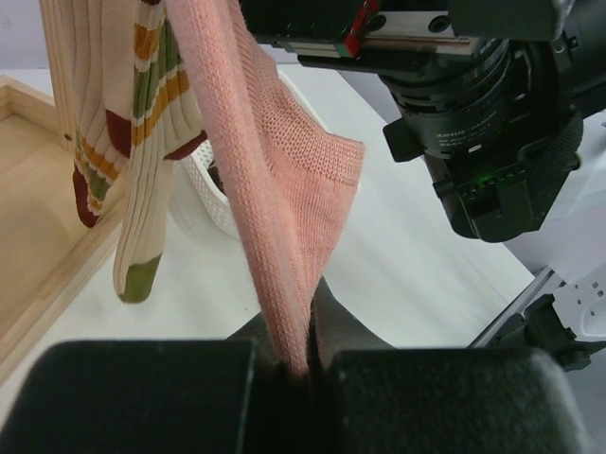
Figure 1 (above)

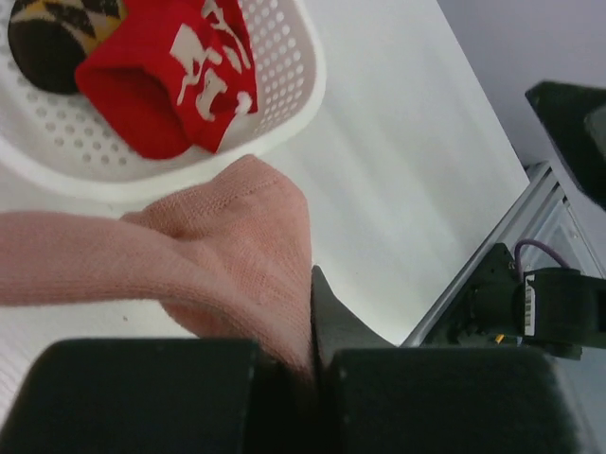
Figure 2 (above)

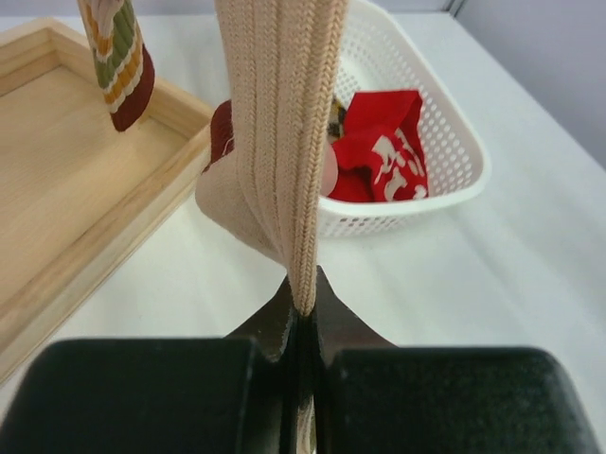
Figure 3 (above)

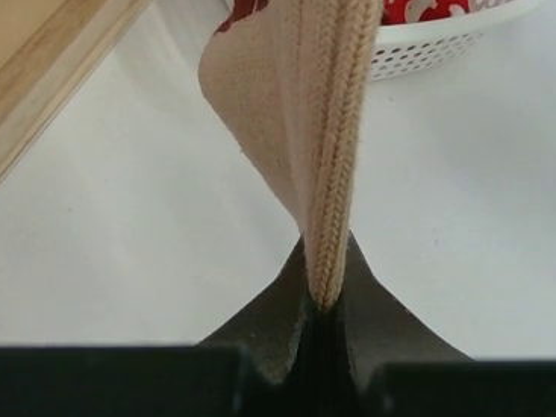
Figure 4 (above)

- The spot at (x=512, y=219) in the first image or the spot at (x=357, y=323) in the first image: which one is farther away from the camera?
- The spot at (x=512, y=219) in the first image.
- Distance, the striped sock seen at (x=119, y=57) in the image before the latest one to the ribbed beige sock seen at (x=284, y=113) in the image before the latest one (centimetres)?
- 22.4 centimetres.
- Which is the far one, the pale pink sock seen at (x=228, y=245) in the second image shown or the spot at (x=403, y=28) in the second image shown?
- The spot at (x=403, y=28) in the second image shown.
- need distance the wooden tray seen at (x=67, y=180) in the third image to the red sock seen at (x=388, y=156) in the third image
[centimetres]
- 31.3 centimetres.
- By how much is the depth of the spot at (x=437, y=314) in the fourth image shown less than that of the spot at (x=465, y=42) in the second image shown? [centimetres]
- 22.0 centimetres.
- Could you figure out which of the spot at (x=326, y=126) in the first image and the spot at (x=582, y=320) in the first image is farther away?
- The spot at (x=326, y=126) in the first image.
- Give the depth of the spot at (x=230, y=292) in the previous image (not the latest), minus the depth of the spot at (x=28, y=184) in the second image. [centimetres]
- 6.9 centimetres.
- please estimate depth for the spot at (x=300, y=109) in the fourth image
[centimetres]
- 9.1 centimetres.
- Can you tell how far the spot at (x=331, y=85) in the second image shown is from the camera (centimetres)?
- 40.8 centimetres.
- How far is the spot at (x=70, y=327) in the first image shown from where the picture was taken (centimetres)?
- 37.1 centimetres.
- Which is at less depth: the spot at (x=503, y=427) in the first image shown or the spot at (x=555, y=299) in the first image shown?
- The spot at (x=503, y=427) in the first image shown.
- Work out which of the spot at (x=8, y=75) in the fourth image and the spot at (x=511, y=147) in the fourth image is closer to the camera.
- The spot at (x=8, y=75) in the fourth image.
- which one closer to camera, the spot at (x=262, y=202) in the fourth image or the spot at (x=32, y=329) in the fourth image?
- The spot at (x=32, y=329) in the fourth image.
